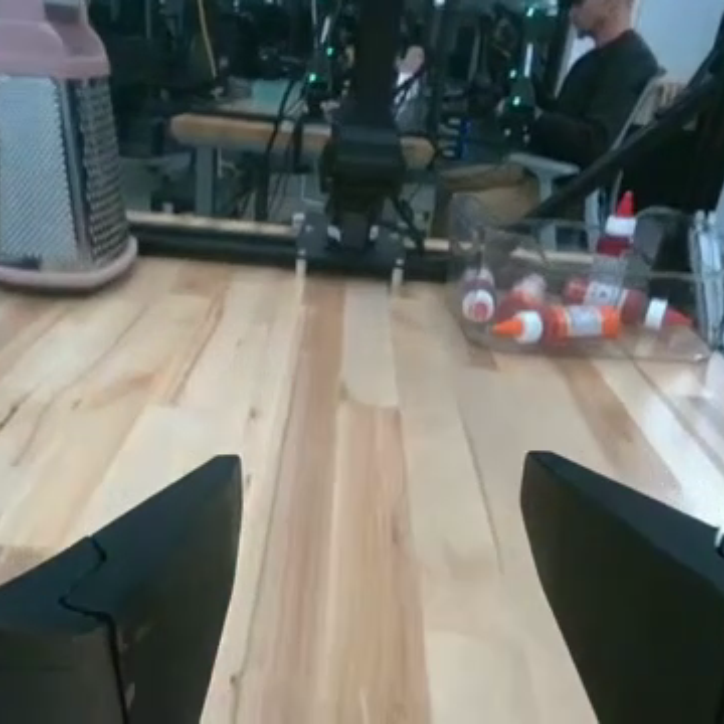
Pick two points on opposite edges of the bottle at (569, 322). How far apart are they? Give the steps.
Physical size: about 11.4 cm
Opposite edges: (493, 329), (619, 319)
Size in pixels = sqrt((619 - 493)^2 + (329 - 319)^2) = 126 px
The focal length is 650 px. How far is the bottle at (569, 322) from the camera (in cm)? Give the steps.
Distance from the camera = focal length * physical size / size in pixels = 650 * 11.4 / 126 = 58.8 cm
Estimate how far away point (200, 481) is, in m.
0.092
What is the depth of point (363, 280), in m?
0.725
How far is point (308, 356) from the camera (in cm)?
54.0
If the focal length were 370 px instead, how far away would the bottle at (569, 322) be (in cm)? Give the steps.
Distance from the camera = focal length * physical size / size in pixels = 370 * 11.4 / 126 = 33.5 cm
